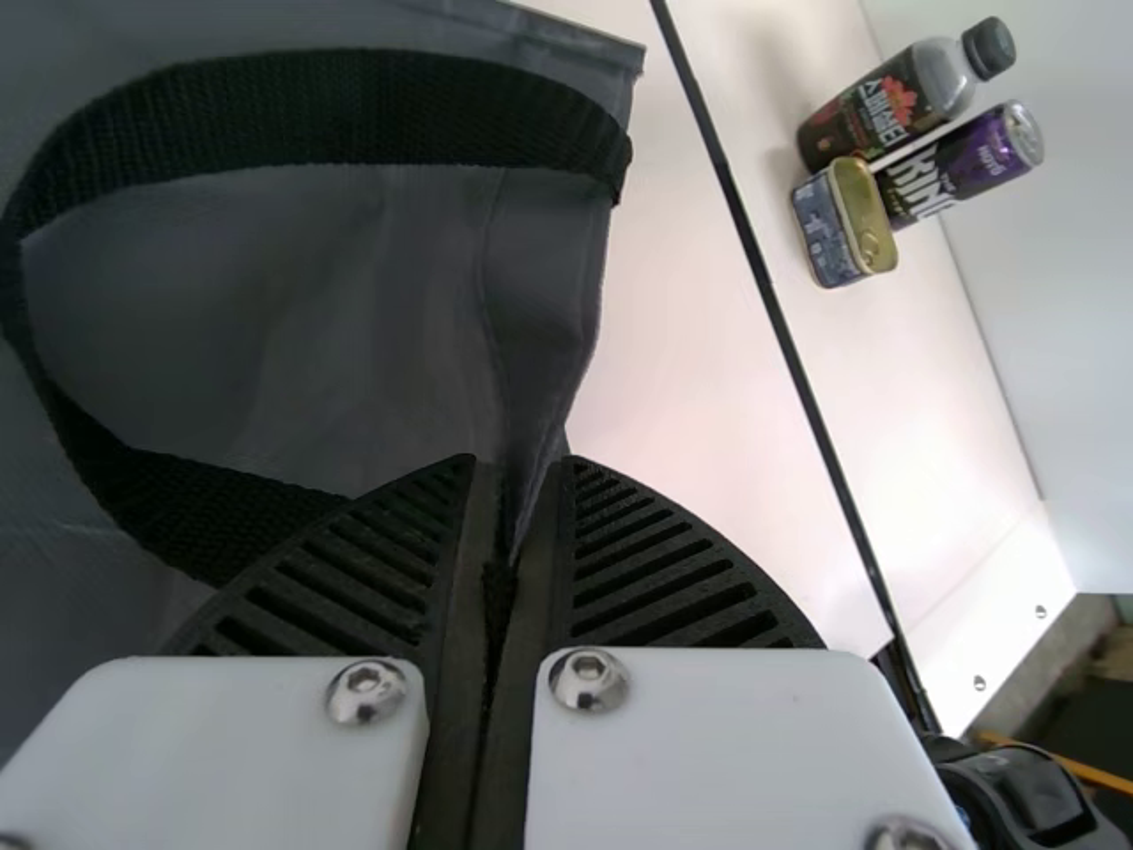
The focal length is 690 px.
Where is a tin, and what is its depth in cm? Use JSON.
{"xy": [840, 211], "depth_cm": 55.2}
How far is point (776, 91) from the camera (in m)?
0.615
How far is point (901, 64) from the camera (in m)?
0.515
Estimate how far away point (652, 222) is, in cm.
50.3
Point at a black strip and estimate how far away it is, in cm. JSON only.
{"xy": [808, 397], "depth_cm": 55.9}
